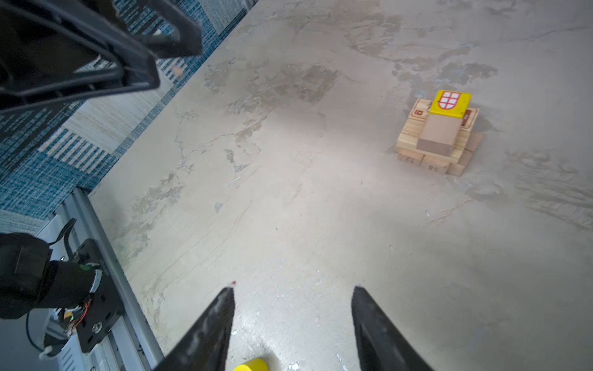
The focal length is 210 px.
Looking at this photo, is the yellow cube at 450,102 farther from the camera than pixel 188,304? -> no
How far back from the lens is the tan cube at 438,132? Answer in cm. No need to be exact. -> 20 centimeters
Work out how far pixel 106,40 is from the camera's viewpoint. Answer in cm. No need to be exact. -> 8 centimeters
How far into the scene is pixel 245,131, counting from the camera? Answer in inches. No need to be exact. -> 16 inches
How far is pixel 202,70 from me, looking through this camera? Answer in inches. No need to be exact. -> 23 inches
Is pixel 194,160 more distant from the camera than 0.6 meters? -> no
